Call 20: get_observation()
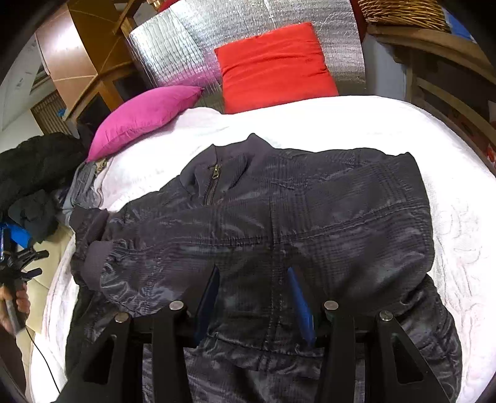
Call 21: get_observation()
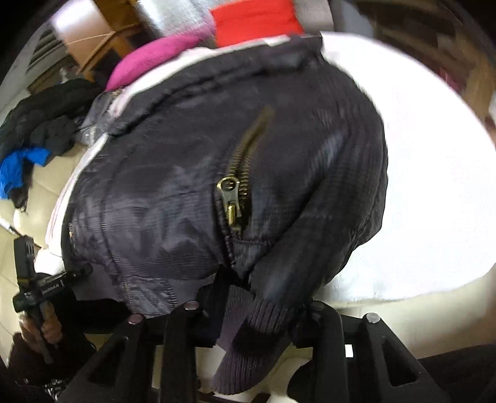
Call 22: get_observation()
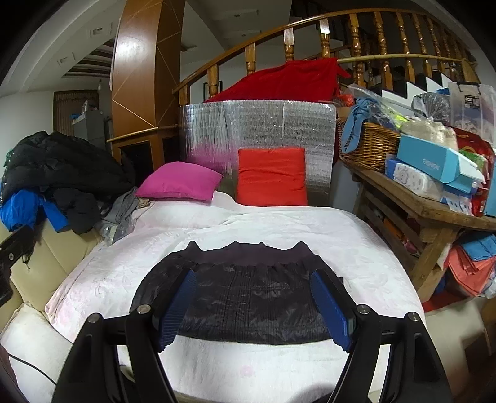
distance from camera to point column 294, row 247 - 57.7 cm
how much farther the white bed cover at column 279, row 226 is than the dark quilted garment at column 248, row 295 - 38.2 cm
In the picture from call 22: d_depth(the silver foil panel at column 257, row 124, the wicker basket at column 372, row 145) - 39.8 cm
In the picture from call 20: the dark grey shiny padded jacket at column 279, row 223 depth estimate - 19.9 cm
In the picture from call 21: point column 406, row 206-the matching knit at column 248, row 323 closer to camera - The matching knit at column 248, row 323
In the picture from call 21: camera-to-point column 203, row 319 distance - 7.1 cm
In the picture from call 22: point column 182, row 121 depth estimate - 107.2 cm
